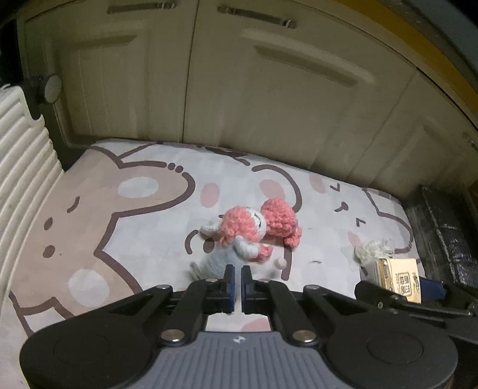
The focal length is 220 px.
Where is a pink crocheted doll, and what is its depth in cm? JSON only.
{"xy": [281, 219], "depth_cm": 28.6}
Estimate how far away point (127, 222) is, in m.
0.28
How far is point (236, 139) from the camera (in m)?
0.39
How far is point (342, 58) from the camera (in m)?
0.24
